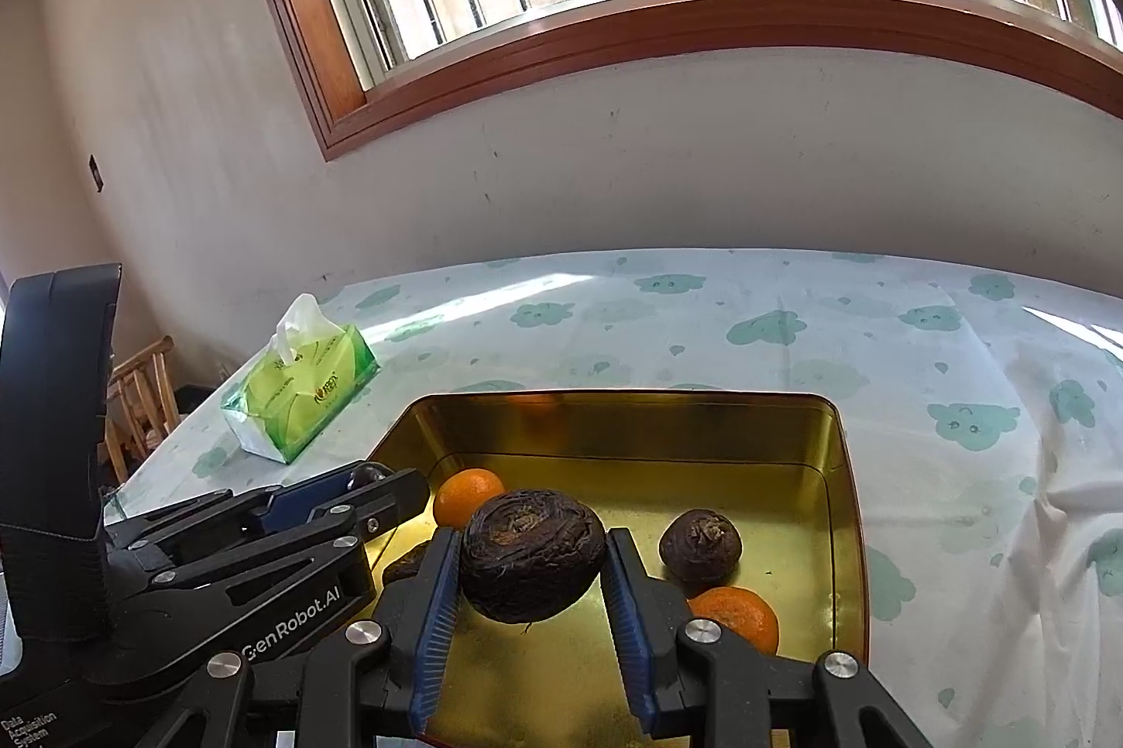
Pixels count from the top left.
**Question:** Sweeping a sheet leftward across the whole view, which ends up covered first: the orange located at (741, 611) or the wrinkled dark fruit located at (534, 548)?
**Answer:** the orange

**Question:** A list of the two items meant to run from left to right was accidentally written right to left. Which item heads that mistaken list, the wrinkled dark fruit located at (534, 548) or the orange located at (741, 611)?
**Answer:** the orange

